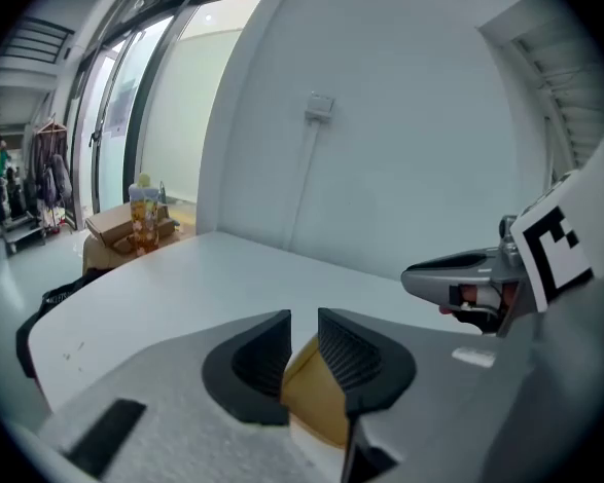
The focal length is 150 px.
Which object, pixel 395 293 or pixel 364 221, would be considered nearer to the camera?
pixel 395 293

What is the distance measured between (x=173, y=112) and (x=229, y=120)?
76.9 centimetres

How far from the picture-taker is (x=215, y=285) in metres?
0.30

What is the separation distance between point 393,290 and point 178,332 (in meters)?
0.55

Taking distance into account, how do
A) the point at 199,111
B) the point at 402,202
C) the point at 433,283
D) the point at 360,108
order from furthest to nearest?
the point at 199,111 → the point at 402,202 → the point at 360,108 → the point at 433,283

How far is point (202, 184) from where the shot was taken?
1.576ft

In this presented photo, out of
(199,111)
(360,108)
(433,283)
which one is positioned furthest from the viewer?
(199,111)

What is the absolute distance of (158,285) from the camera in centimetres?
23.7

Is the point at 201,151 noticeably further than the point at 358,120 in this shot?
Yes

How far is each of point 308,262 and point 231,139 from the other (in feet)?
1.64

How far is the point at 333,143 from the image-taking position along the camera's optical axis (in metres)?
0.45

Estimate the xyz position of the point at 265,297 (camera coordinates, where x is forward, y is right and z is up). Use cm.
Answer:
(31.1, -7.5, -11.8)

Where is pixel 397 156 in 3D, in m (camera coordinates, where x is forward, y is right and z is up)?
(0.449, 0.334, 0.292)

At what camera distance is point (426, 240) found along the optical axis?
1.728 ft

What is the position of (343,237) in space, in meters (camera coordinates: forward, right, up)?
(0.552, 0.149, 0.013)

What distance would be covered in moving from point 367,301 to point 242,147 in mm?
614

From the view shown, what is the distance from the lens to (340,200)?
1.683 ft

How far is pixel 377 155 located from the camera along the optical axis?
455 mm

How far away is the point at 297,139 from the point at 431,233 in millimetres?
616

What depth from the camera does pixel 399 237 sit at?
53.1 centimetres

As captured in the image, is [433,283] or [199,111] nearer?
[433,283]

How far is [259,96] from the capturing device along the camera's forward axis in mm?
393

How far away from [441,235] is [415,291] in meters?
0.60
